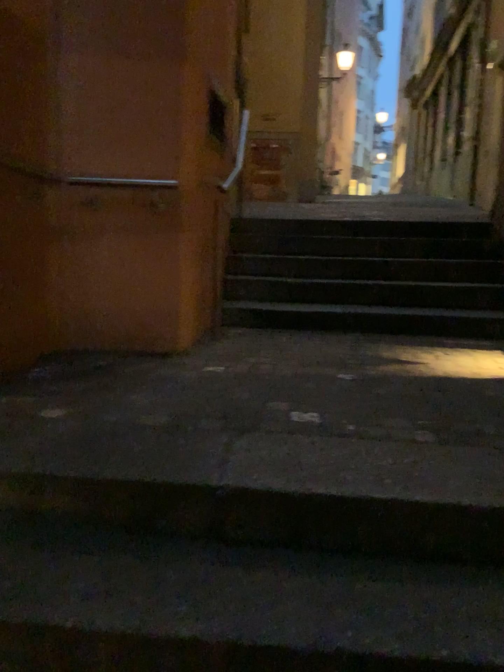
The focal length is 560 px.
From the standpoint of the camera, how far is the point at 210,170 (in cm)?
340

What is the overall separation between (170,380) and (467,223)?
3.55 meters

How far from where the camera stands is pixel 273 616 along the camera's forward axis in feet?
3.88

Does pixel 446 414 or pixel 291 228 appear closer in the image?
pixel 446 414

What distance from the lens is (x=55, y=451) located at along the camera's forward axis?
63.0 inches

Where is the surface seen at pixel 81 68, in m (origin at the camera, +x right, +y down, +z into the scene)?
(-0.79, -1.21, 2.60)

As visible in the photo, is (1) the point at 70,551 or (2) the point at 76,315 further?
(2) the point at 76,315

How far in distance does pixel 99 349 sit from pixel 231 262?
1.63m

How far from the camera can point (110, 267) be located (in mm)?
2744

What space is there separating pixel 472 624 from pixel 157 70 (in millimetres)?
2503

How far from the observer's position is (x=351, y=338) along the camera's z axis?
3.34m

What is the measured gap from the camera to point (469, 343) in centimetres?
328

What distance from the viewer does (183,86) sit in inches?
109

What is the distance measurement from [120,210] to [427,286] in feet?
7.56

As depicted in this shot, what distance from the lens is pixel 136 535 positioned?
4.76ft

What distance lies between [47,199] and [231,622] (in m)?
2.16

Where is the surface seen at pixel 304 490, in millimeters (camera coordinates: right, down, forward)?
(137, 416, 1432)

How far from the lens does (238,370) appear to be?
2.54m

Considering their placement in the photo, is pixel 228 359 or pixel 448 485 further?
pixel 228 359

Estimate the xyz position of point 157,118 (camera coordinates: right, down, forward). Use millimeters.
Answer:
(-443, -998, 2652)

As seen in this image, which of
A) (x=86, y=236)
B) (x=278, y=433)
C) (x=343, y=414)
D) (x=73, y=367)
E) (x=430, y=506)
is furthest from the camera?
(x=86, y=236)

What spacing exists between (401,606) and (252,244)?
11.8 feet

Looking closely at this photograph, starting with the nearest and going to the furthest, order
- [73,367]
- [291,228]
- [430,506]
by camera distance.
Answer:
[430,506], [73,367], [291,228]
